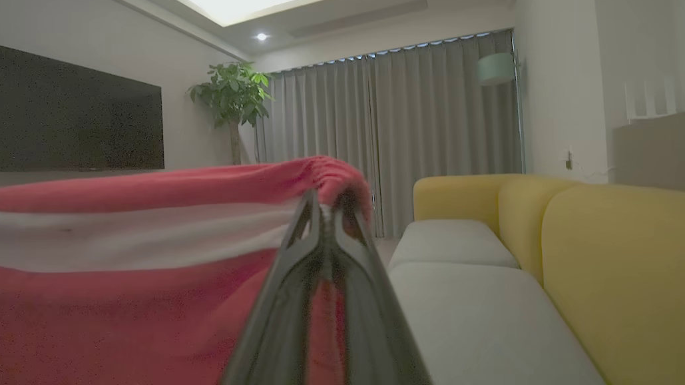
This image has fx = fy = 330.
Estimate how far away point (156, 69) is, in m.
2.835
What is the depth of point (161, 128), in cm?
272.6
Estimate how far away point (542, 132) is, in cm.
234.4
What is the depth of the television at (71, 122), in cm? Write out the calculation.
Real size ≈ 69.6 cm
Edges: (70, 64), (72, 170)
Size in the image = √((72 − 70)² + (170 − 64)²) = 106 px
Distance = focal length × real size ÷ size in the image = 330 × 69.6 ÷ 106 = 216.7 cm
